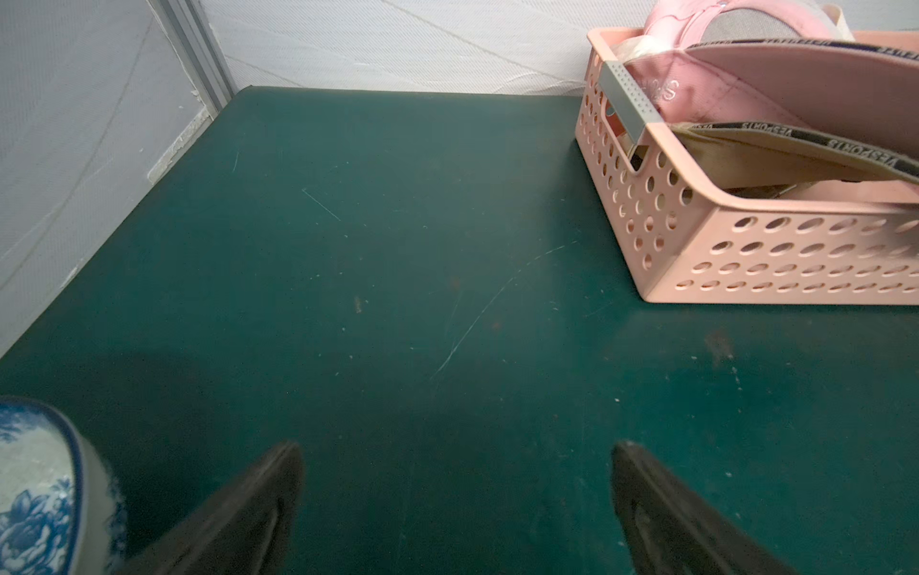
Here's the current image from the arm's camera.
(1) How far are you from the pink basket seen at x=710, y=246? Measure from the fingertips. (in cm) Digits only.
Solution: 15.8
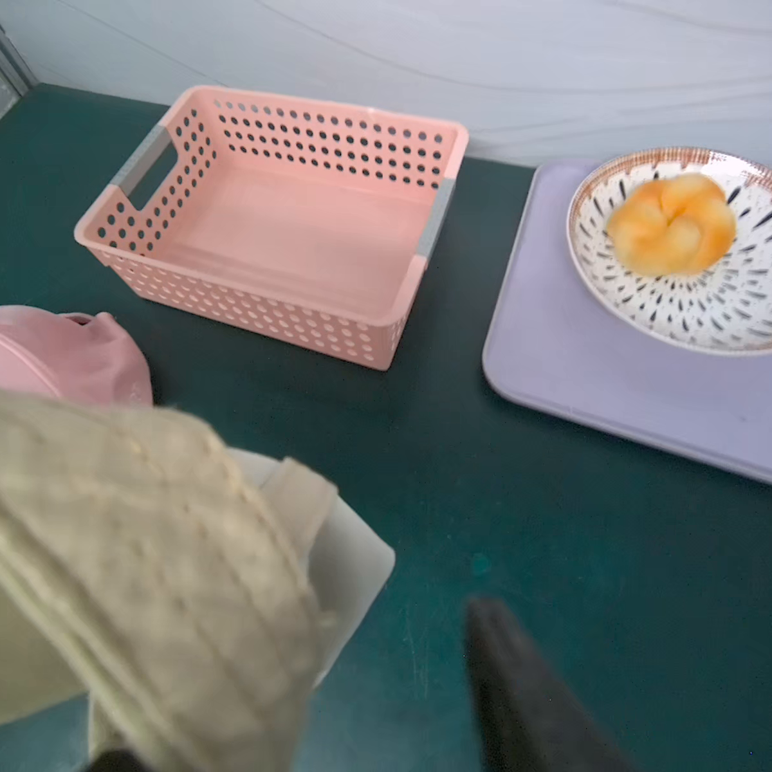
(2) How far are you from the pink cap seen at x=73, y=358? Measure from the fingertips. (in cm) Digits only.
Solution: 30.6
